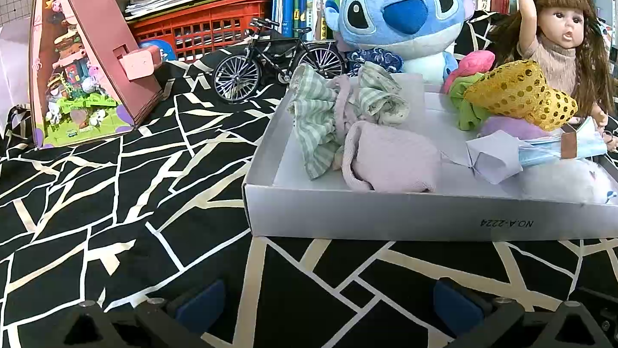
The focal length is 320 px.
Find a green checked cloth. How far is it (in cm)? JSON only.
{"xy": [320, 123], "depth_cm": 19.5}
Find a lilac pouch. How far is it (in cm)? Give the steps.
Location: (391, 160)
Edges: (344, 153), (439, 165)
Apparent size = sqrt((439 - 344)^2 + (165 - 153)^2) = 96 px
Actual size ≈ 5.8 cm
Depth = focal length * actual size / apparent size = 320 * 5.8 / 96 = 19.3 cm
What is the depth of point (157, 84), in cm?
38.2
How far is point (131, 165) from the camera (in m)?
0.248
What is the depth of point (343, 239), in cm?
18.0
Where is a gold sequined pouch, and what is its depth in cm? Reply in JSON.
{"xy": [521, 93], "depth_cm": 21.7}
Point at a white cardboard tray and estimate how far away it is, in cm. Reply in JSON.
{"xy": [440, 218], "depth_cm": 16.6}
